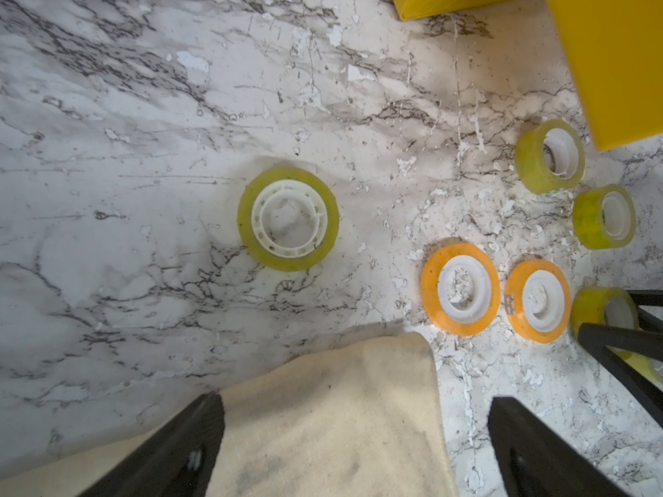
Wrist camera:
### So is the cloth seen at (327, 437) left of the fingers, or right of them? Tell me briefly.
For the cloth seen at (327, 437), it's left.

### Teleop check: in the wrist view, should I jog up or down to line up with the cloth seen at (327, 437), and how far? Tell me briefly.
Moving 0.057 metres down aligns it.

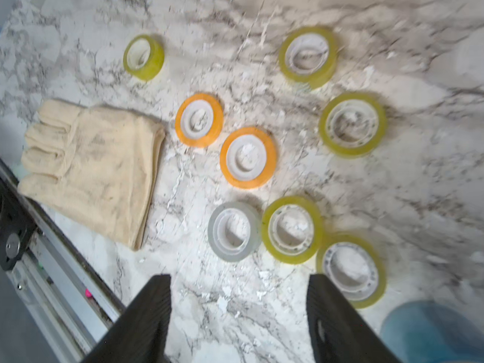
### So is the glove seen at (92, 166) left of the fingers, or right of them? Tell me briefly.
For the glove seen at (92, 166), it's left.

